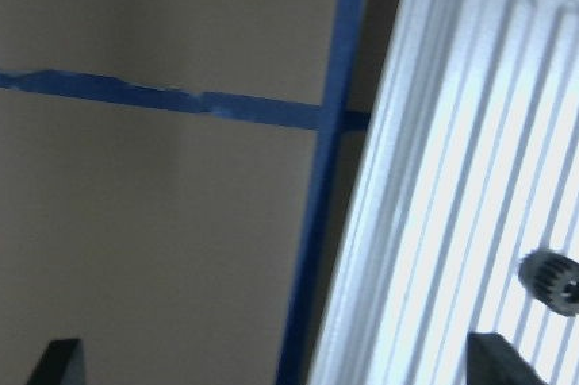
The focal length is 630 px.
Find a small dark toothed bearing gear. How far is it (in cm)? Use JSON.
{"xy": [553, 278], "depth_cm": 24.9}
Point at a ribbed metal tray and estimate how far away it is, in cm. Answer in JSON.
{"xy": [512, 141], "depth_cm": 25.2}
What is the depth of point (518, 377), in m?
0.122
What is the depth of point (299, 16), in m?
0.244
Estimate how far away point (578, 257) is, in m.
0.259
